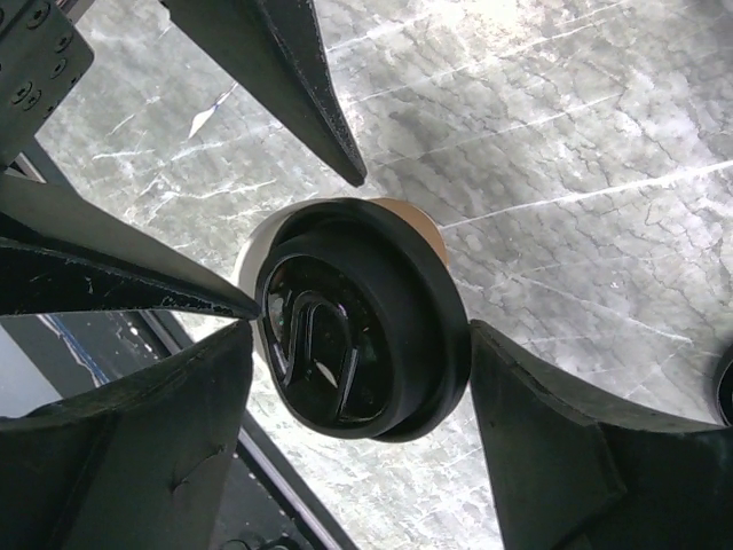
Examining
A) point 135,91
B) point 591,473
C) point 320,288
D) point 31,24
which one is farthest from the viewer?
point 135,91

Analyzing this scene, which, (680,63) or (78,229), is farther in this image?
(680,63)

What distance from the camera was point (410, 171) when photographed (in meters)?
0.243

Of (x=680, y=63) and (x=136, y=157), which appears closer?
(x=680, y=63)

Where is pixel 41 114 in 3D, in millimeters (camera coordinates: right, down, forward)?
(-88, -42, 118)

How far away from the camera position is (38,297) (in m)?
0.086

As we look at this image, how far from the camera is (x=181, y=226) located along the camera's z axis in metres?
0.298

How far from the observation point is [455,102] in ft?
0.742

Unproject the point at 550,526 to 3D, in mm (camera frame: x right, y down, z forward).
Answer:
(31, 45, 79)

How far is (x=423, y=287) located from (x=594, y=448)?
0.079m

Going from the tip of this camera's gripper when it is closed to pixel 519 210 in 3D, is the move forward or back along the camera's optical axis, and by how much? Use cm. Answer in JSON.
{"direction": "forward", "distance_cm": 8.3}

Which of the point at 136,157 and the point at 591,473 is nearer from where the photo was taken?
the point at 591,473

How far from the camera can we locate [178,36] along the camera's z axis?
26.0cm

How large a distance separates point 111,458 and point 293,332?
89mm

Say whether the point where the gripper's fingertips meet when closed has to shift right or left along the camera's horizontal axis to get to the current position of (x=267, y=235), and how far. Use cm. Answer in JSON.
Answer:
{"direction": "left", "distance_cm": 3.6}

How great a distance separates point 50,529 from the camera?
0.062 metres

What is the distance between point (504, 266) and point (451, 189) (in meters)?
0.050

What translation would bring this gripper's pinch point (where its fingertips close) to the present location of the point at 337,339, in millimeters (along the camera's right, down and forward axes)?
(-8, 5, 5)

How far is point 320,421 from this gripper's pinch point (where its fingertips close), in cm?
3.8

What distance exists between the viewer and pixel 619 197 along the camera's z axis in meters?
0.217

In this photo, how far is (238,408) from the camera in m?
0.133

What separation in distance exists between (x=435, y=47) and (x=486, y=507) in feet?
0.908

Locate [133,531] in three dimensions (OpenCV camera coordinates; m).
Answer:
(-0.043, 0.046, 0.079)

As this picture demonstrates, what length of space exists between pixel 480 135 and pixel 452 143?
0.014 meters

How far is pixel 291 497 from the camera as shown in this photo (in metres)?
0.345

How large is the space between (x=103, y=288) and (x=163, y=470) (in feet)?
0.133

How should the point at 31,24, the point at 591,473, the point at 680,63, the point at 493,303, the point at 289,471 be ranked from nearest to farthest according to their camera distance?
the point at 591,473
the point at 31,24
the point at 680,63
the point at 493,303
the point at 289,471
